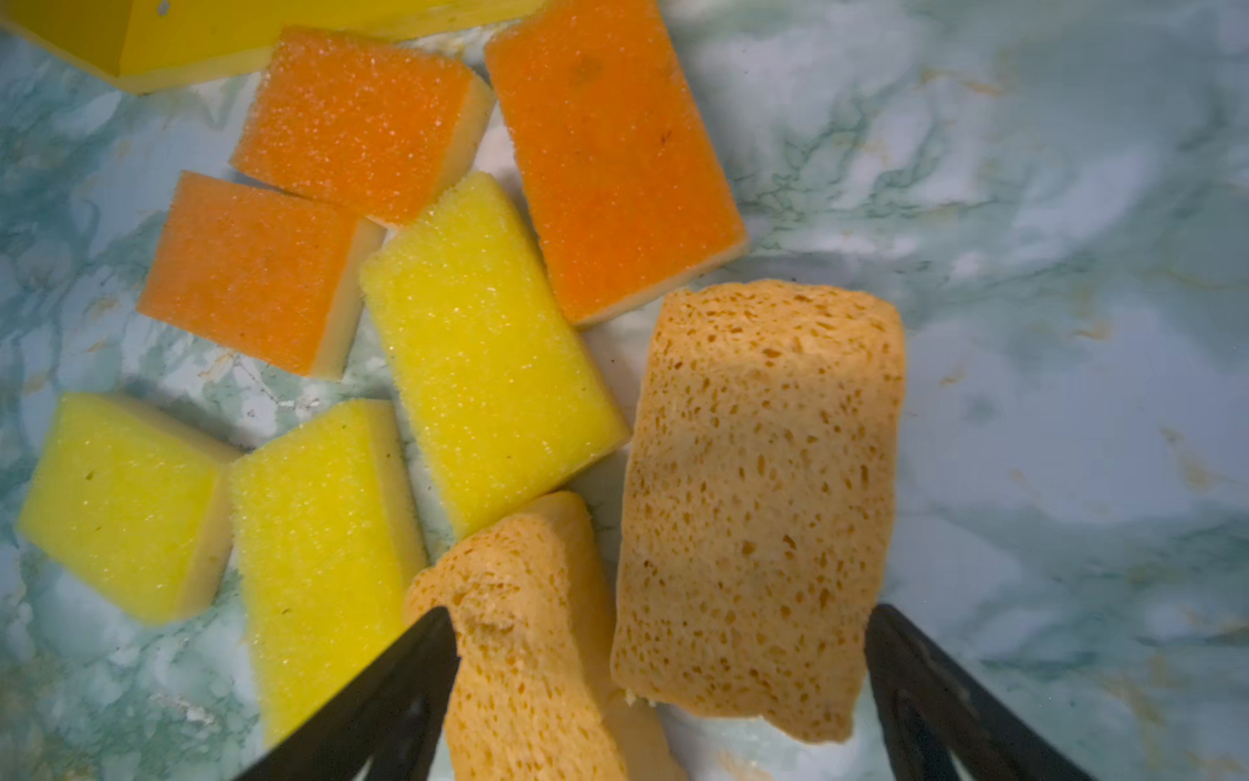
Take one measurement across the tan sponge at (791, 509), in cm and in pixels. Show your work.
Real size ≈ 6.8 cm
Opposite edges: (626, 481), (891, 526)
Size in the image = √((891 − 626)² + (526 − 481)²) = 269 px
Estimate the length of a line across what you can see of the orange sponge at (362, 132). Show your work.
Real size ≈ 7.0 cm
Opposite edges: (338, 204), (392, 46)
Size in the image = √((392 − 338)² + (204 − 46)²) = 167 px
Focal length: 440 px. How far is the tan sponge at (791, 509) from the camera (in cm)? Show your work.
Distance = focal length × real size ÷ size in the image = 440 × 6.8 ÷ 269 = 11.1 cm
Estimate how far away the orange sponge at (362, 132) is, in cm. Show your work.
Distance = focal length × real size ÷ size in the image = 440 × 7.0 ÷ 167 = 18.4 cm
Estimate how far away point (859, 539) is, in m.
0.108
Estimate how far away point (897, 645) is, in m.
0.080
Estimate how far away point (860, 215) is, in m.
0.151
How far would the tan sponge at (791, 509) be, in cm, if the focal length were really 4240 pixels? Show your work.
Distance = focal length × real size ÷ size in the image = 4240 × 6.8 ÷ 269 = 107.2 cm
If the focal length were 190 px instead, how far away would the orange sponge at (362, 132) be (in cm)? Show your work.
Distance = focal length × real size ÷ size in the image = 190 × 7.0 ÷ 167 = 8.0 cm
